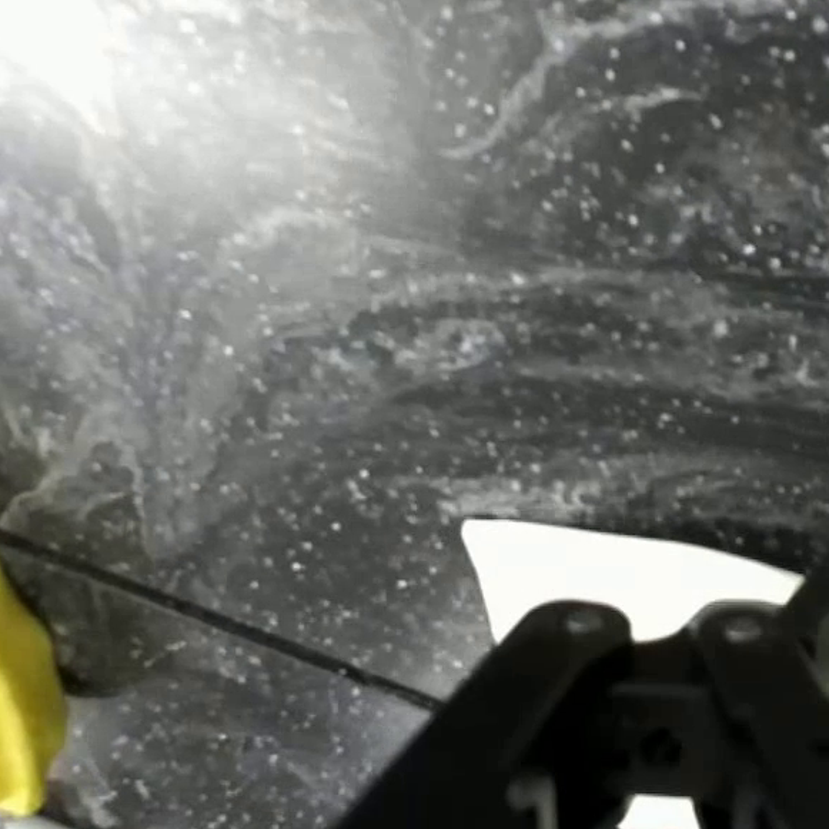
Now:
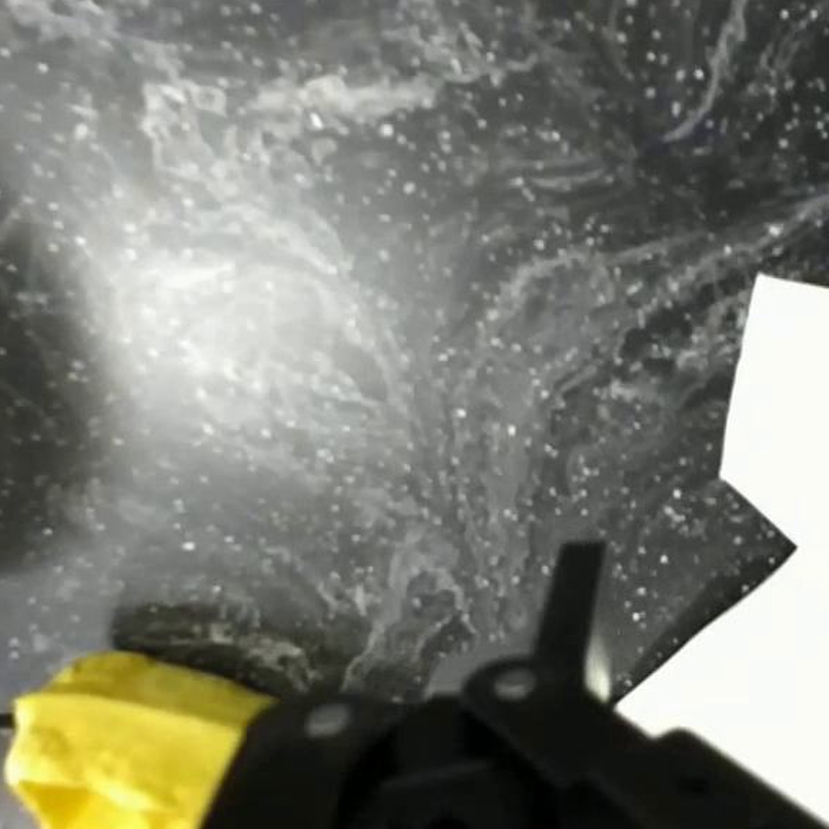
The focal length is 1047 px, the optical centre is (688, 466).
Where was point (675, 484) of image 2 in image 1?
[365, 465]
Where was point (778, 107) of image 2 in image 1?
[551, 172]
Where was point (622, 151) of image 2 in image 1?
[401, 146]
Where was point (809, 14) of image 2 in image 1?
[602, 103]
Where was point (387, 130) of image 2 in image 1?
[187, 26]
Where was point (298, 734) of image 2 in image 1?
on the gripper
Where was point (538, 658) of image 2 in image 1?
on the gripper
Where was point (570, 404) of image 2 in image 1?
[288, 351]
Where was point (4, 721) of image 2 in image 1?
out of view
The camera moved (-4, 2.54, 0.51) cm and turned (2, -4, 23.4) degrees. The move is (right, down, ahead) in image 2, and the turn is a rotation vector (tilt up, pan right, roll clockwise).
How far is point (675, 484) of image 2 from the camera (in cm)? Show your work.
Match in image 1: (365, 465)
Lens distortion: small
Without the rotation = (365, 465) rotated by (-2, 4, -23.4) degrees = (474, 612)
Disparity in x = 474 - 675 = -201 px
Pixels from centre = 474 - 688 = -214 px
Depth = (focal length × move right - pixels from centre × move ahead) / disparity = (1047 × (-4) - (-214) × 0.51) / (-201) = (-4188 - (-109.14)) / (-201) = -4078.86 / (-201) = 20.3 cm
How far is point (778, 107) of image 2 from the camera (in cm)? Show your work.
Match in image 1: (551, 172)
Lens distortion: small
Without the rotation = (551, 172) rotated by (-2, 4, -23.4) degrees = (528, 275)
Disparity in x = 528 - 778 = -250 px
Pixels from centre = 528 - 688 = -160 px
Depth = (focal length × move right - pixels from centre × move ahead) / disparity = (1047 × (-4) - (-160) × 0.51) / (-250) = (-4188 - (-81.6)) / (-250) = -4106.4 / (-250) = 16.4 cm
